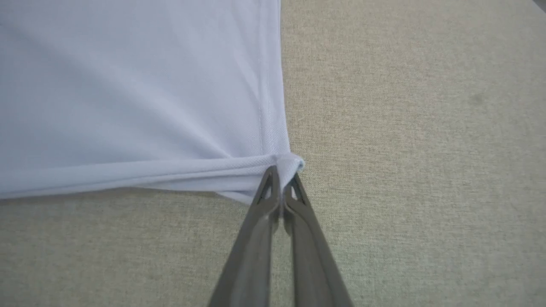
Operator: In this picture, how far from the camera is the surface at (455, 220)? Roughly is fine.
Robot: about 129 mm
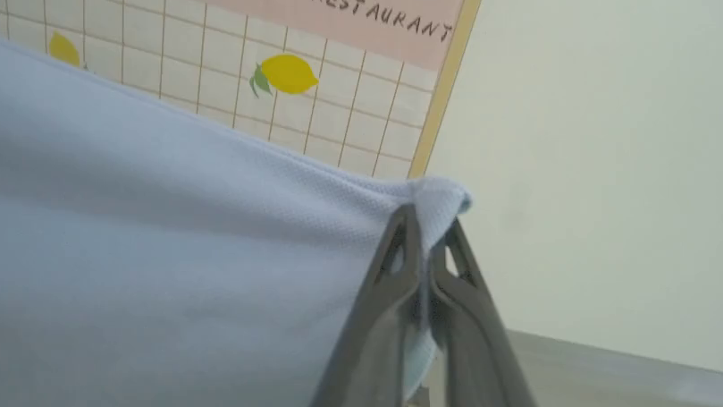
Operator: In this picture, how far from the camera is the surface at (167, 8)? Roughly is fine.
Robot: about 543 mm
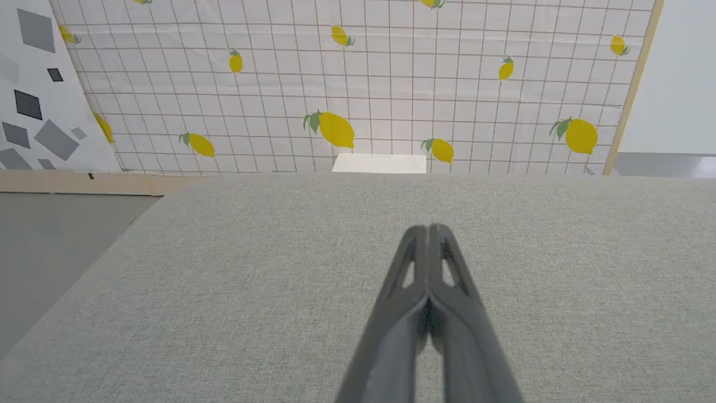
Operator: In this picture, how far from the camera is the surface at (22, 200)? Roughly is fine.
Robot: about 1221 mm
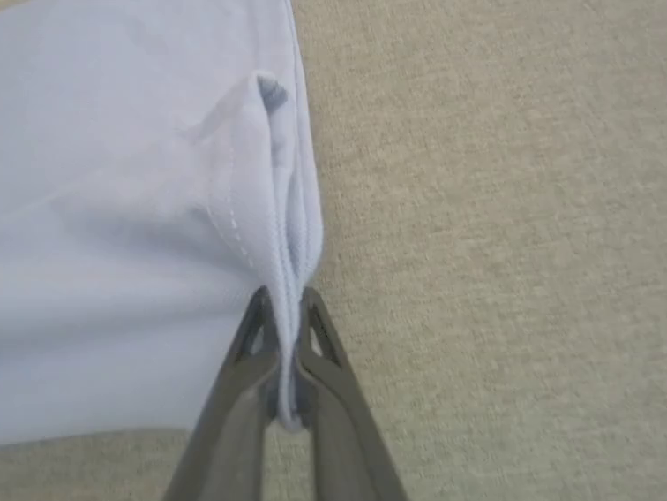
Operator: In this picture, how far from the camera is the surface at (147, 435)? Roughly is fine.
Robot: about 147 mm
